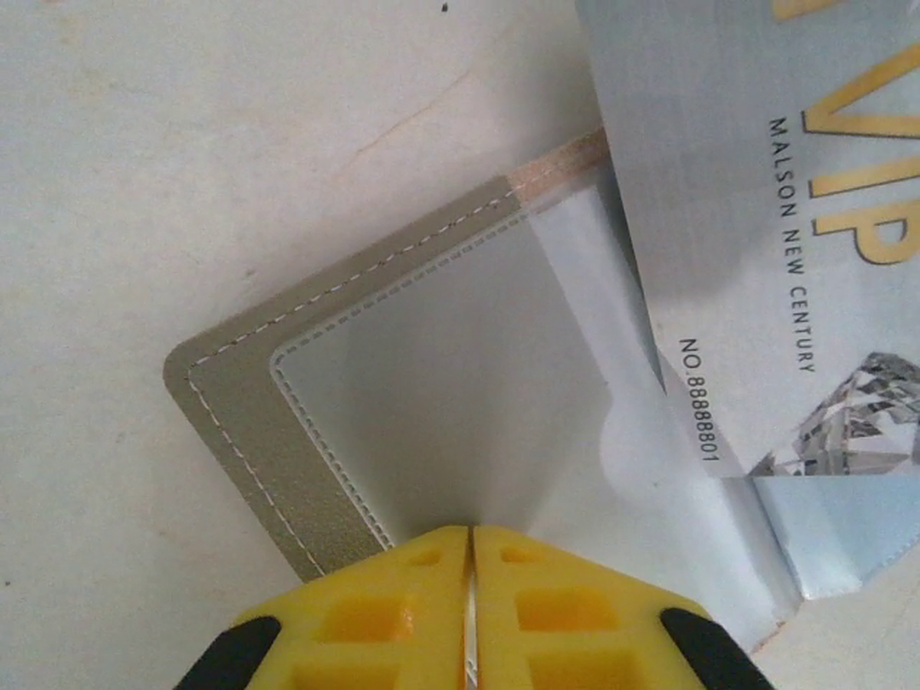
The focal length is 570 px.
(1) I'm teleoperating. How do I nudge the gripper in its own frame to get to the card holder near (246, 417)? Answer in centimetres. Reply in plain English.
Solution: Shift 3.5 centimetres left, 2.3 centimetres up and 0.5 centimetres forward.
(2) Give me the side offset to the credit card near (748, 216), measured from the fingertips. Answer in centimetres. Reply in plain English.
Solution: Maybe 4.0 centimetres right.
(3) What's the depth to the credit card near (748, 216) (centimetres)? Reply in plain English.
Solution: About 8.1 centimetres from the camera.
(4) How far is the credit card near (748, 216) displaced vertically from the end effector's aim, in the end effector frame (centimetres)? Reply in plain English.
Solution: Should be 5.3 centimetres up.
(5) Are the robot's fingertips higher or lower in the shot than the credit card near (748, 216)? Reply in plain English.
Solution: The robot's fingertips are lower in the shot.
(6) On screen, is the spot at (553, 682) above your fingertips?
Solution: No.
